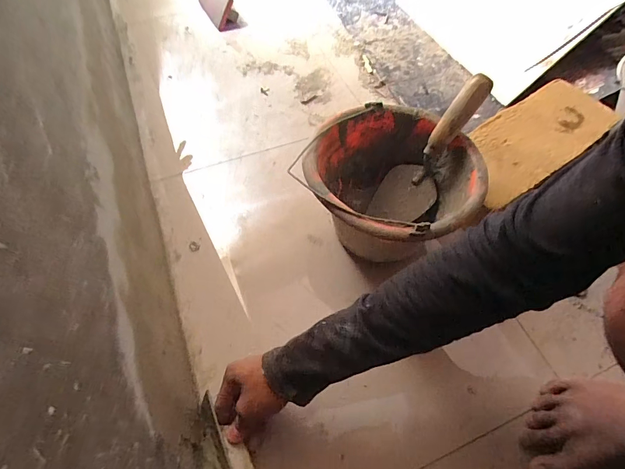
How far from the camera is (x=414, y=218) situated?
0.59m

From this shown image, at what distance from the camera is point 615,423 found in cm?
43.6

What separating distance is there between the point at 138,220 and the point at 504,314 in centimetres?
47.1

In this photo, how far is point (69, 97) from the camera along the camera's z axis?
40.9 cm

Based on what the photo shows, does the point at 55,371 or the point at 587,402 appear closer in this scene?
the point at 55,371

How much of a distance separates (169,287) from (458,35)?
1.07m

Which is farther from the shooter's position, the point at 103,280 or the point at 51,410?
the point at 103,280

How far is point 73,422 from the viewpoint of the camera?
0.691 feet

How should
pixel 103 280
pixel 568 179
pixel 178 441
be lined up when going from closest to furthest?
1. pixel 568 179
2. pixel 103 280
3. pixel 178 441

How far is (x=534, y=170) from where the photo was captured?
0.60 metres

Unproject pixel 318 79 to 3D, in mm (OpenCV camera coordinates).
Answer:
(15, -348, 835)

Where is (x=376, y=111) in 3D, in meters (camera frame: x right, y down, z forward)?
(0.097, -0.186, 0.558)

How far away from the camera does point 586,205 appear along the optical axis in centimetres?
27.5

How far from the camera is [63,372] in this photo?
22.1 cm

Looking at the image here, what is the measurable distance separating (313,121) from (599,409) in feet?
2.18

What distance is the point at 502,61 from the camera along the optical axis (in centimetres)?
126.2

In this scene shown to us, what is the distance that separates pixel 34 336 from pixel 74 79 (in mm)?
369

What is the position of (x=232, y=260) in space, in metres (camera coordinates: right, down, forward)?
(-0.553, 0.182, 2.618)

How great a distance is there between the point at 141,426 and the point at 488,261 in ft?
1.07

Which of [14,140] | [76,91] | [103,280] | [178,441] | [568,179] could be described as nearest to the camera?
[14,140]

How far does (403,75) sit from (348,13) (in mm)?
283

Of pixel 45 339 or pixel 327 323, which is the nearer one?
pixel 45 339

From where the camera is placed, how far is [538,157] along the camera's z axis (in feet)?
2.02
